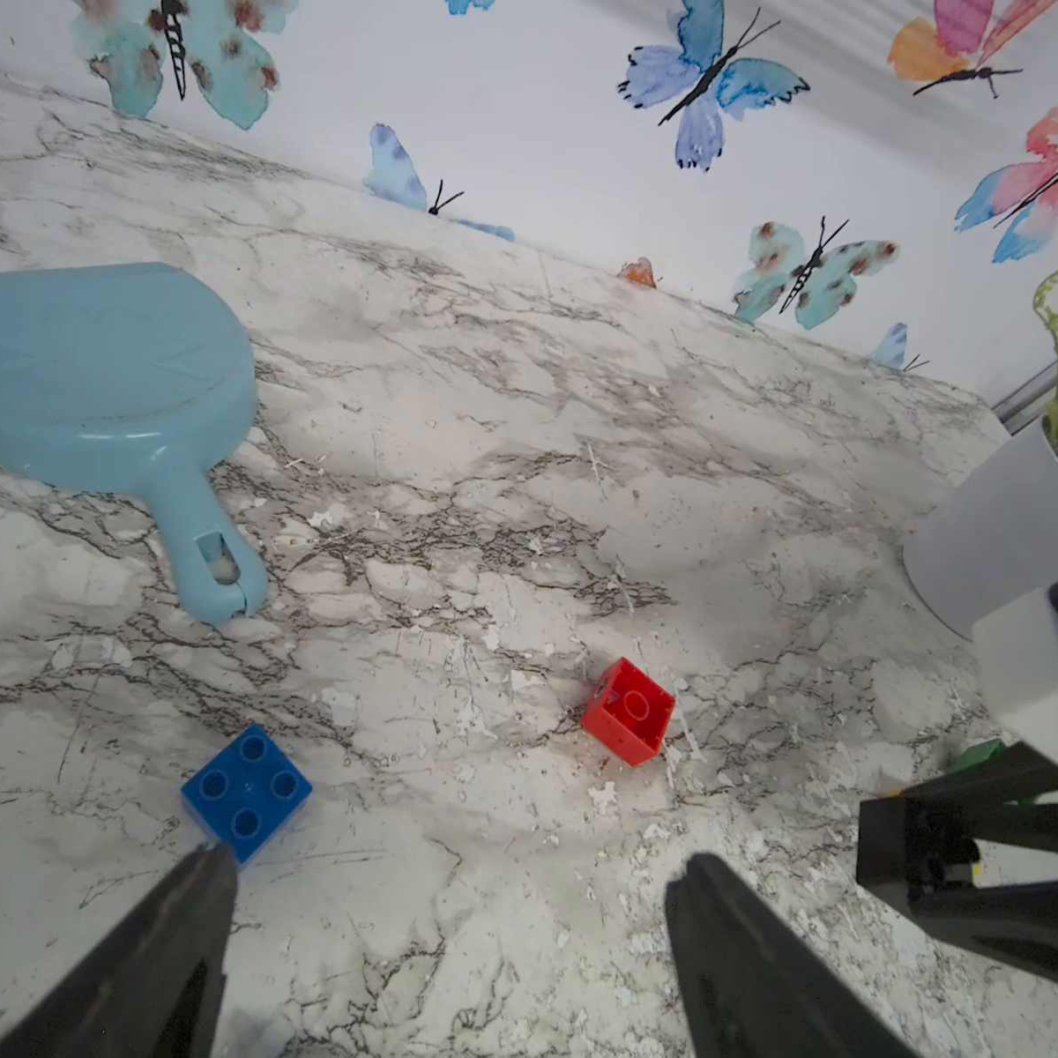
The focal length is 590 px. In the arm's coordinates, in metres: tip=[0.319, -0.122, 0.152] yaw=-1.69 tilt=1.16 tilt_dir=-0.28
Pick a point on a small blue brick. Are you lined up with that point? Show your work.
Small blue brick: pixel (248, 791)
Going straight down, the gripper lands at: (299, 956)
Error right in the picture ≈ -0.027 m
Error up in the picture ≈ 0.041 m
Picture right, in the arm's axes = (cos(yaw), sin(yaw)) = (cos(-1.69), sin(-1.69)) = (-0.119, -0.993)
Picture up, in the arm's axes = (-sin(yaw), cos(yaw)) = (0.993, -0.119)
Move = error right × picture right + error up × picture up = -0.027 × (-0.119, -0.993) + 0.041 × (0.993, -0.119) = (0.044, 0.022) m
New position = tip + move = (0.319, -0.122) + (0.044, 0.022) = (0.363, -0.100) m
Distance to move = √(0.044² + 0.022²) = 0.049 m
Lined up (within 0.02 m)? 0.049 ≥ 0.02, so no
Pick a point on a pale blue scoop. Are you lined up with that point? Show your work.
Pale blue scoop: pixel (89, 372)
Going straight down, the gripper lands at: (299, 956)
Error right in the picture ≈ -0.127 m
Error up in the picture ≈ 0.194 m
Picture right, in the arm's axes = (cos(yaw), sin(yaw)) = (cos(-1.69), sin(-1.69)) = (-0.119, -0.993)
Picture up, in the arm's axes = (-sin(yaw), cos(yaw)) = (0.993, -0.119)
Move = error right × picture right + error up × picture up = -0.127 × (-0.119, -0.993) + 0.194 × (0.993, -0.119) = (0.208, 0.103) m
New position = tip + move = (0.319, -0.122) + (0.208, 0.103) = (0.527, -0.019) m
Distance to move = √(0.208² + 0.103²) = 0.232 m
Lined up (within 0.02 m)? 0.232 ≥ 0.02, so no
